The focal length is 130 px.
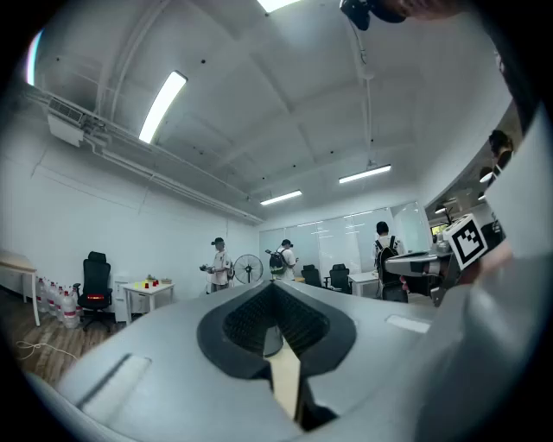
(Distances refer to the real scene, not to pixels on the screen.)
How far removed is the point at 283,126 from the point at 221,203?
8.235 ft

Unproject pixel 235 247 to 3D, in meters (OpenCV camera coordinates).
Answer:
(-1.312, 0.964, 4.296)

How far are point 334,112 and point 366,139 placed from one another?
119.6cm

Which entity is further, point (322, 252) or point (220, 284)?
point (322, 252)

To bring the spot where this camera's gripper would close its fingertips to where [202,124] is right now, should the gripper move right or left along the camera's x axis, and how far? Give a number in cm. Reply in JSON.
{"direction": "left", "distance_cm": 152.0}

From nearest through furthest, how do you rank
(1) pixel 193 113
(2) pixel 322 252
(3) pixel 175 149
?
(1) pixel 193 113
(3) pixel 175 149
(2) pixel 322 252

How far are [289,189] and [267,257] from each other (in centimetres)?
269.4

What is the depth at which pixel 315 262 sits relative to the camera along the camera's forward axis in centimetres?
391.4

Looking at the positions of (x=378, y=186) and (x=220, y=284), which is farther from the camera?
(x=378, y=186)

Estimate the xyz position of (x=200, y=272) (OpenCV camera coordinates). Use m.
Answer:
(-1.937, 1.401, 3.013)

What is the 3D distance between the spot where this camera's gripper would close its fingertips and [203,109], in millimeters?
3132

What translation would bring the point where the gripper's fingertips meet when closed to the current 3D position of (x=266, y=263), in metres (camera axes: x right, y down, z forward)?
(-0.285, 1.650, 4.694)

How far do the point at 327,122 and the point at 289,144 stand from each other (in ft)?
3.443

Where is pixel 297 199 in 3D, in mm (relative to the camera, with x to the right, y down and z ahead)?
(896, -732, 4804)

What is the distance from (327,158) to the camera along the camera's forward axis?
330.3 centimetres

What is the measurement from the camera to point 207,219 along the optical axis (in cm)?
360.5

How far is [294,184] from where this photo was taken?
4.359 meters

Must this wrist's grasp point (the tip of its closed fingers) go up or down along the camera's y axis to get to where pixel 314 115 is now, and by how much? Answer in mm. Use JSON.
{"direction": "up", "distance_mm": 2246}

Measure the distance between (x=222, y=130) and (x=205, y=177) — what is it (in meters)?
1.611

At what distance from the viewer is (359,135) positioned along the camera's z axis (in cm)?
258.3

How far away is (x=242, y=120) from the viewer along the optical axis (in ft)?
7.524

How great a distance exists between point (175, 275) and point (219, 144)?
3292 mm

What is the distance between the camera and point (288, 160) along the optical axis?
3.485 meters

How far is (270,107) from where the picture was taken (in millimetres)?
2087

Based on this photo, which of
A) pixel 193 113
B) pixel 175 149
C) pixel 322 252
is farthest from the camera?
pixel 322 252

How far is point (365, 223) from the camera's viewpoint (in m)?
3.413
